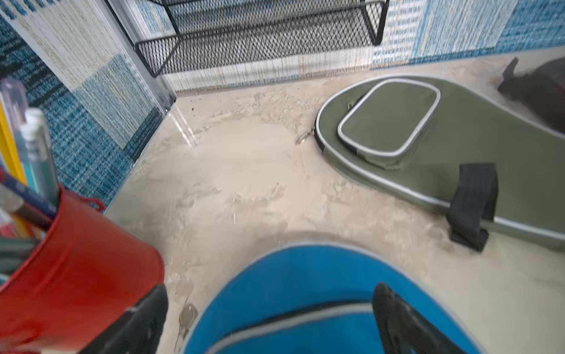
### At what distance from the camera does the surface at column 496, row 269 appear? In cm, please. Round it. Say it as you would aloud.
Seventeen centimetres

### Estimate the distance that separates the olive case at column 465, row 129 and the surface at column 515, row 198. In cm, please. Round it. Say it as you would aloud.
Eight centimetres

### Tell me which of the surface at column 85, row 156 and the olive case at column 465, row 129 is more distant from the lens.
The surface at column 85, row 156

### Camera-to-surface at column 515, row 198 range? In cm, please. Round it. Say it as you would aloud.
Nineteen centimetres

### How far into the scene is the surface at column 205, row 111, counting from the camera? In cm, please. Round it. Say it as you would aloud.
Thirty-seven centimetres

